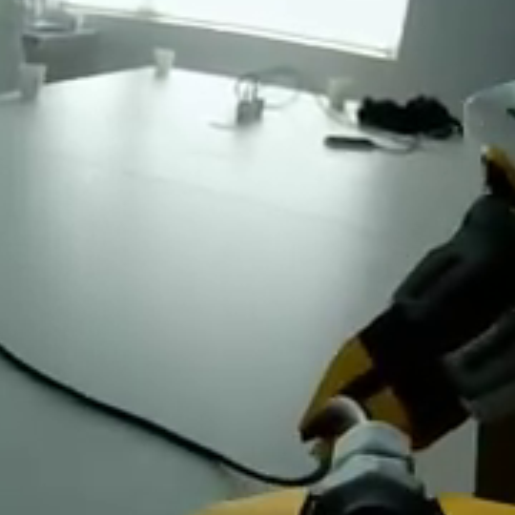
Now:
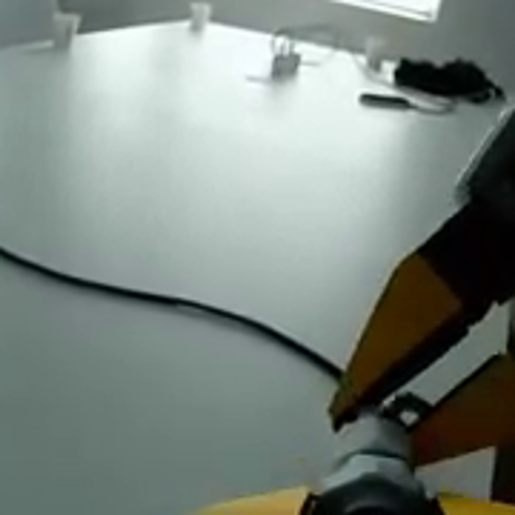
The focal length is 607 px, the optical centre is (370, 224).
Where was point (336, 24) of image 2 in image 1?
[298, 65]
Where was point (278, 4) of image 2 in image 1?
[241, 47]
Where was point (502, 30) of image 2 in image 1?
[463, 66]
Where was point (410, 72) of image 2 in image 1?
[373, 112]
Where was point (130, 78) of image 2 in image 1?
[97, 129]
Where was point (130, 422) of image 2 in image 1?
[114, 475]
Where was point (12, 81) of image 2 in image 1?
out of view
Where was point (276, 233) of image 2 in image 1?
[247, 281]
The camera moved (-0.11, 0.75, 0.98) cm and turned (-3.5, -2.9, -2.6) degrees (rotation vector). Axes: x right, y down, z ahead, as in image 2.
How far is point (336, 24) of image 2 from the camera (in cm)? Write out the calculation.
Same point in image 1: (298, 65)
Lens distortion: too large to triangulate
Depth ≈ 255.2 cm
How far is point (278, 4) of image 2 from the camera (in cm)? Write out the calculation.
Same point in image 1: (241, 47)
Lens distortion: too large to triangulate
Depth ≈ 259.0 cm
